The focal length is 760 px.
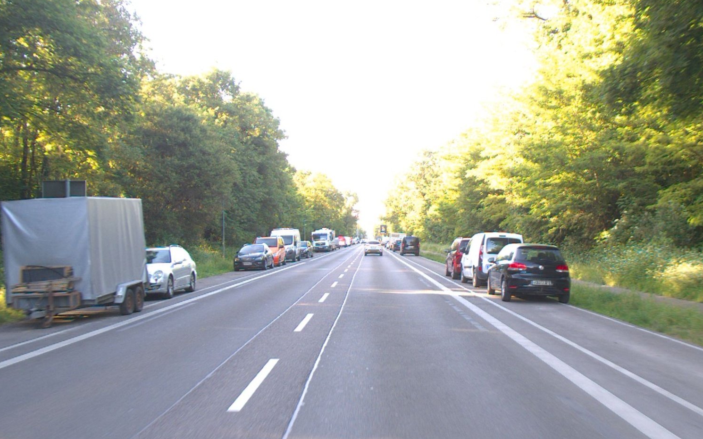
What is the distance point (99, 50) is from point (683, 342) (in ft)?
68.9

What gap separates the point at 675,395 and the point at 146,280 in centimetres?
1357

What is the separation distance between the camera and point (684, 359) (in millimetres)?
9764

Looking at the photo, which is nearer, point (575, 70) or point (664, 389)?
point (664, 389)

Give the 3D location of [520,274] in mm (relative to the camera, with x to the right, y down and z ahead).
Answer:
(4301, 1332, 19233)

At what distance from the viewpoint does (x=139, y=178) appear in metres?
53.0

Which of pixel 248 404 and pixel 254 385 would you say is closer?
pixel 248 404

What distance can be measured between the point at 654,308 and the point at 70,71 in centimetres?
2048

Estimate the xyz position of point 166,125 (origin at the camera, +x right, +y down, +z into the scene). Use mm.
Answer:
(-12034, -5834, 50423)

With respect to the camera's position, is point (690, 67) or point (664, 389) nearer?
point (664, 389)

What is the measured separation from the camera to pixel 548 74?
123 feet

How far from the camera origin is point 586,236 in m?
40.8

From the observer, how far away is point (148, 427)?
20.5ft

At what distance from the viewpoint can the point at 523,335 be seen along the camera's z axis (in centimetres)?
1200

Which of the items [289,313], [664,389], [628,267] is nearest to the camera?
[664,389]

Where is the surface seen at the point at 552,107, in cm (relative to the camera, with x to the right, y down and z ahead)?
(1115, -595, 4195)

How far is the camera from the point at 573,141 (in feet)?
123

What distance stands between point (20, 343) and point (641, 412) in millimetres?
9651

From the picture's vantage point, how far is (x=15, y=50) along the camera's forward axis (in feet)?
77.6

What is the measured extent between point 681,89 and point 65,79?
1934cm

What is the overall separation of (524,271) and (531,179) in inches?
830

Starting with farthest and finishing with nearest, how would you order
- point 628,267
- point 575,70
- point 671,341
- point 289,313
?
point 575,70 > point 628,267 > point 289,313 > point 671,341

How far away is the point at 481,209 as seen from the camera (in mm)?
62442
